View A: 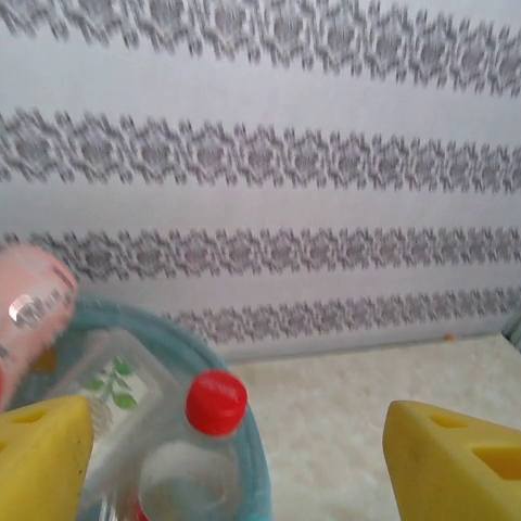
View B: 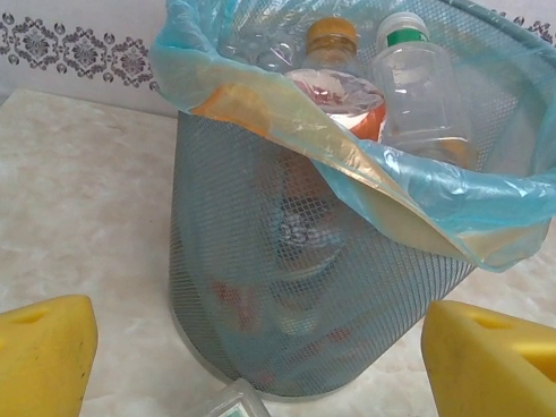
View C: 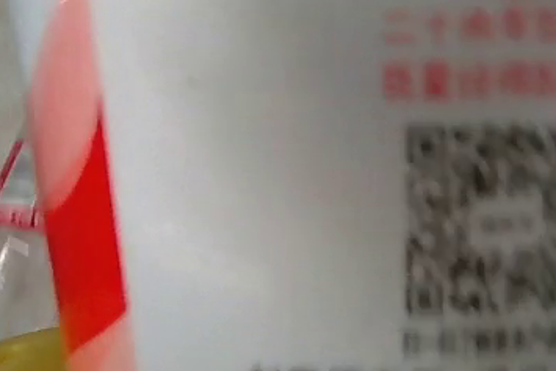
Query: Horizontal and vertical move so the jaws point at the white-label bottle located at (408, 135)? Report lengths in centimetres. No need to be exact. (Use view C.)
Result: Right by 0 centimeters; up by 5 centimeters
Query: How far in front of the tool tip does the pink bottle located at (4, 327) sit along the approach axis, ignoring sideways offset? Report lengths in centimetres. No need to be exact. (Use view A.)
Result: Roughly 14 centimeters
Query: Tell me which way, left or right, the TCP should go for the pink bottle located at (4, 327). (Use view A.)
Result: Left
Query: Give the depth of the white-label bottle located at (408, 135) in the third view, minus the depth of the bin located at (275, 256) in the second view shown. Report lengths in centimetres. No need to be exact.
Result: -19 centimeters
